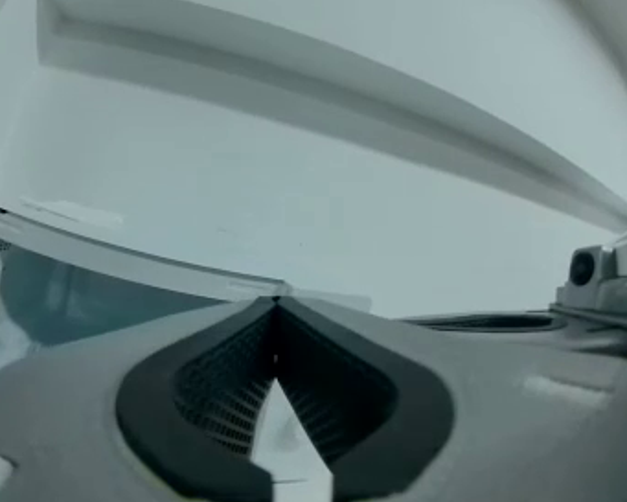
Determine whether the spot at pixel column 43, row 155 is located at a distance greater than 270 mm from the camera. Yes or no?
Yes.
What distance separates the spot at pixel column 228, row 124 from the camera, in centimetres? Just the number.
58.7
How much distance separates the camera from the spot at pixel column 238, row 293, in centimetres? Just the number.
29.8
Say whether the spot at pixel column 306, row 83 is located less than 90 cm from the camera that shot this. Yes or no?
Yes.
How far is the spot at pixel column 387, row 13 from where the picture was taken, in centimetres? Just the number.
53.3
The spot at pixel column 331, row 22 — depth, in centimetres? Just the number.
48.4
